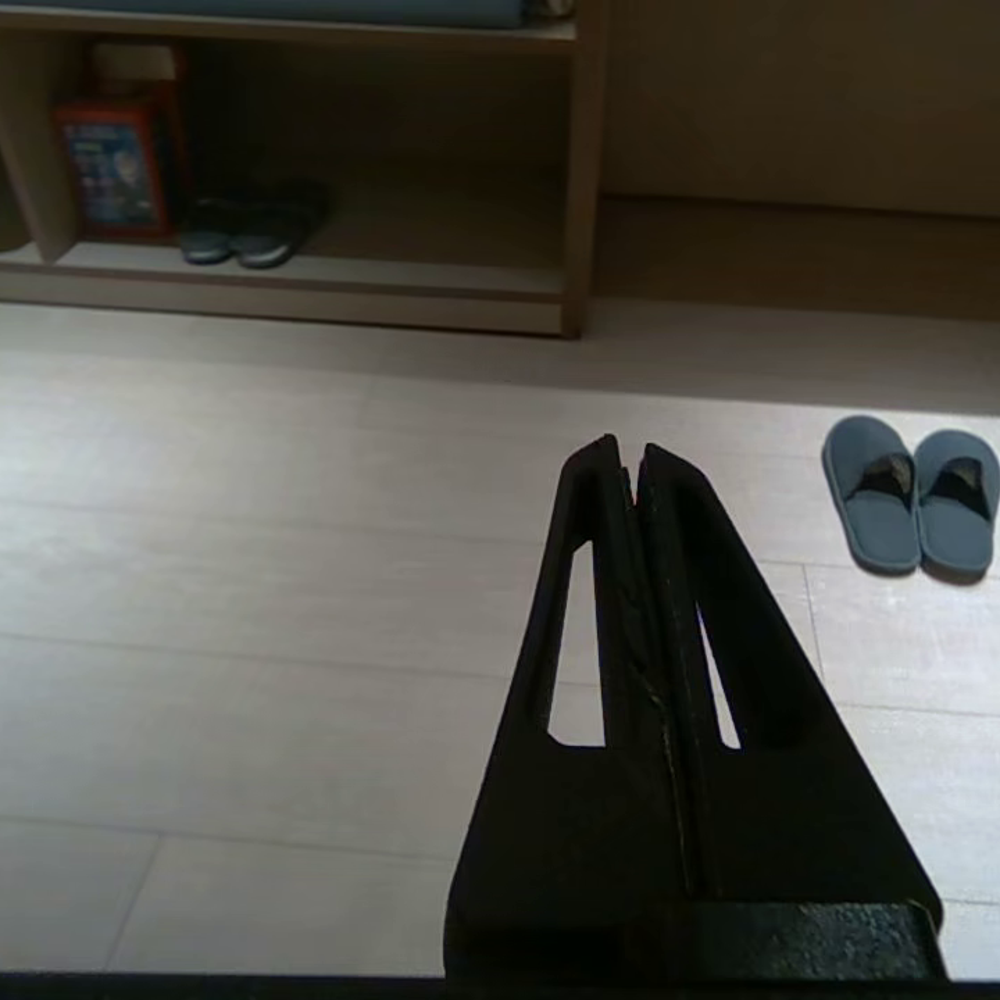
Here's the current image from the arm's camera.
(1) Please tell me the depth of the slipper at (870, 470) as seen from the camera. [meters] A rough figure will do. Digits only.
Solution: 1.11
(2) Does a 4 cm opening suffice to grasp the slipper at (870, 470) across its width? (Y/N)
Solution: N
